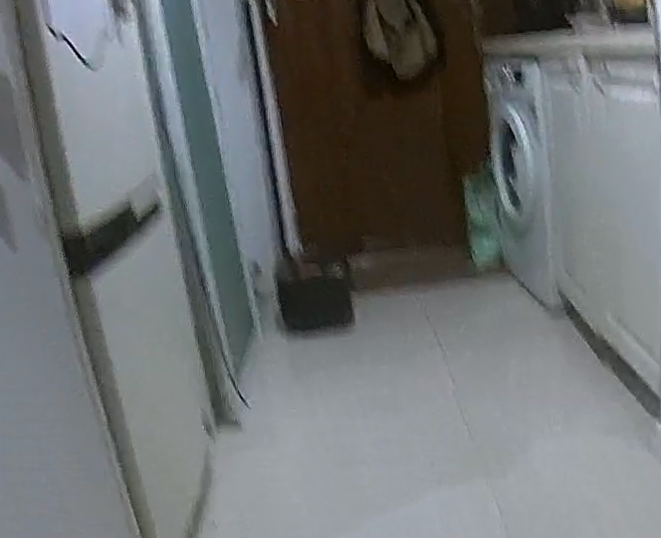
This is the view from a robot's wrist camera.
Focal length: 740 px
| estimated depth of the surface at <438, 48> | 295.7 cm |
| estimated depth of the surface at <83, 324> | 110.3 cm |
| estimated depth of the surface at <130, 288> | 129.3 cm |
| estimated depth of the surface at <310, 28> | 291.9 cm |
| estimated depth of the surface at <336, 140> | 303.2 cm |
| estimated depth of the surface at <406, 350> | 227.2 cm |
